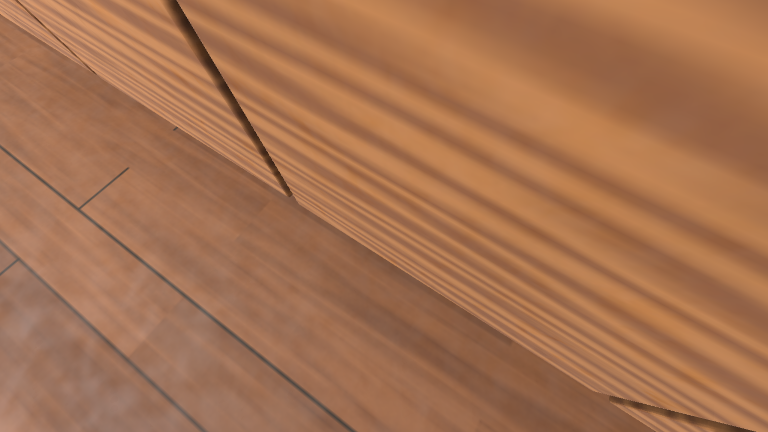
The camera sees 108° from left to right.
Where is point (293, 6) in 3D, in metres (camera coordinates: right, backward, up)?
(-0.052, -0.160, 0.119)

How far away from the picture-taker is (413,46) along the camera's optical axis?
13.8 cm

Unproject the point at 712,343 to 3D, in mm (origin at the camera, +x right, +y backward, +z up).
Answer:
(220, -188, -85)

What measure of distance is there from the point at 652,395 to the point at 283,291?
55.5 cm

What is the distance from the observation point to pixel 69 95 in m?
0.741

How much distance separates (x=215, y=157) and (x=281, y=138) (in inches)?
17.39

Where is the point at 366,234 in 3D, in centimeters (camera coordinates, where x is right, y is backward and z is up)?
(-2.9, -46.0, -3.0)

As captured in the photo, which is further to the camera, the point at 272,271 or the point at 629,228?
the point at 272,271

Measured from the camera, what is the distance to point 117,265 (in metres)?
0.565

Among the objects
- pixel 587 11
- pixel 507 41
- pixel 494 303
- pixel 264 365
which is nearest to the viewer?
pixel 587 11

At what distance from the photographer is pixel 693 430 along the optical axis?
1.096 ft

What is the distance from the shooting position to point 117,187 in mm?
635

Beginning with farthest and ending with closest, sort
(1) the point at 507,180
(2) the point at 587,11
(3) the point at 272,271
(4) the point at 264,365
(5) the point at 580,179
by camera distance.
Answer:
(3) the point at 272,271 > (4) the point at 264,365 > (1) the point at 507,180 > (5) the point at 580,179 > (2) the point at 587,11

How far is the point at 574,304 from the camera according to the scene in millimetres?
253

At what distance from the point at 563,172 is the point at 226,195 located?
660 millimetres

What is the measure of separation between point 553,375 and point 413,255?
14.00 inches

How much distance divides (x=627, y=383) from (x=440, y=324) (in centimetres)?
26.8

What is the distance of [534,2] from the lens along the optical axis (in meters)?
0.097

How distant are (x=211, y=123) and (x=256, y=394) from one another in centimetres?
45.9

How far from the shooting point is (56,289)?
54.5cm

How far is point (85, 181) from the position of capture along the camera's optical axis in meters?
0.640

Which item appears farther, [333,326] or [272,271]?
[272,271]

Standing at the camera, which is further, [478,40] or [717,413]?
[717,413]
